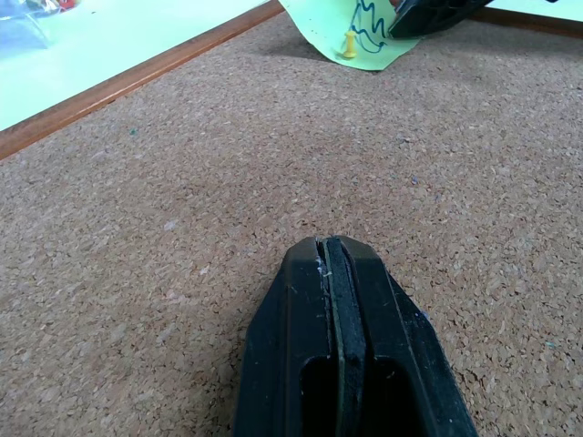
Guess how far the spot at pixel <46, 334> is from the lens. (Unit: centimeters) 10.0 cm
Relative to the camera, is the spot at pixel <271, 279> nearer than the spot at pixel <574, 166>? yes
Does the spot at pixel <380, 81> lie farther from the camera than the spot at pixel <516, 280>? yes
